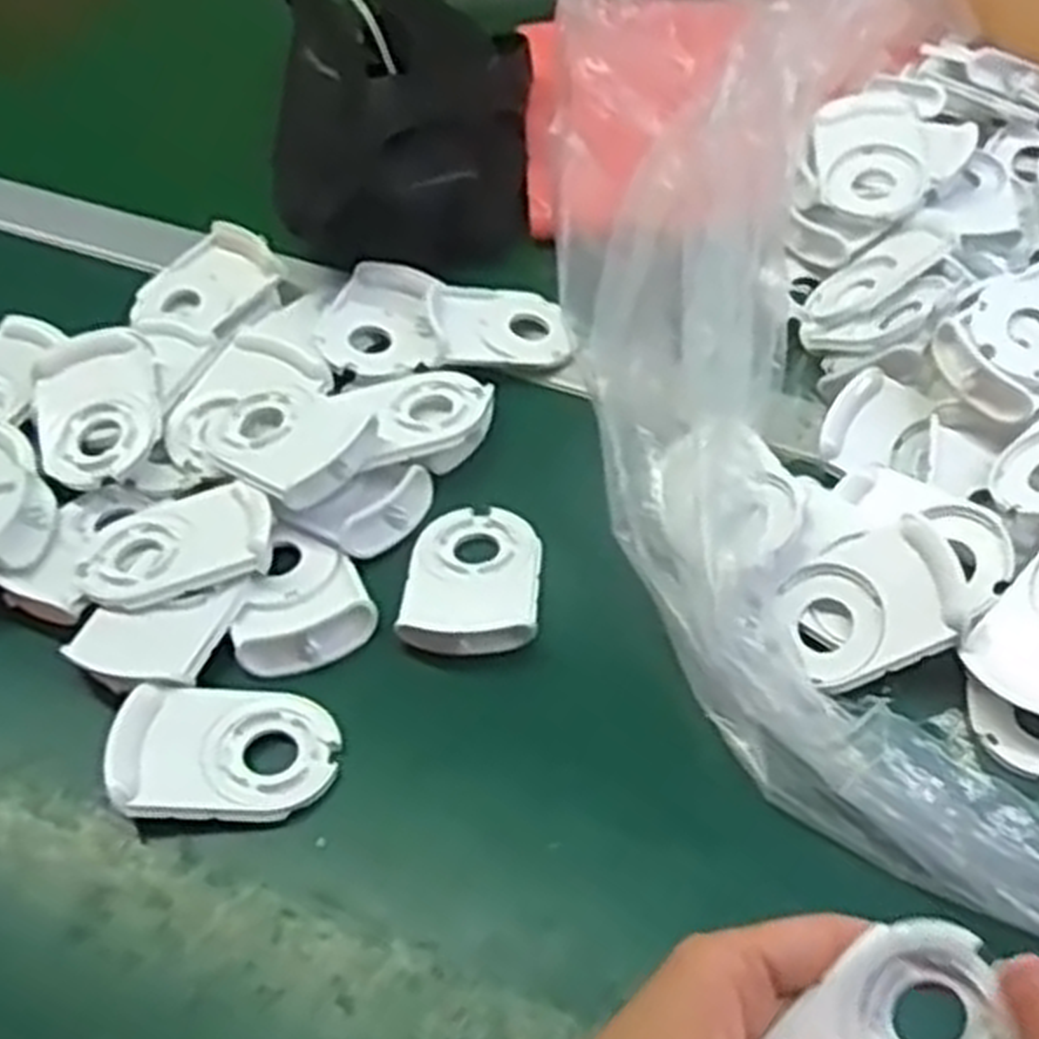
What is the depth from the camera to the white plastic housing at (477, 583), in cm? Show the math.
Edges: (464, 508), (464, 657)
Real size across the view: about 6.7 cm
Apparent size = 657 - 508 = 149 px
Focal length: about 1160 px
Depth = focal length * real size / apparent size = 1160 * 6.7 / 149 = 52.2 cm
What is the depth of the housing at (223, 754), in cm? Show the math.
Edges: (104, 749), (339, 764)
Real size across the view: about 9.3 cm
Apparent size = sqrt((339 - 104)^2 + (764 - 749)^2) = 235 px
Depth = focal length * real size / apparent size = 1160 * 9.3 / 235 = 45.9 cm
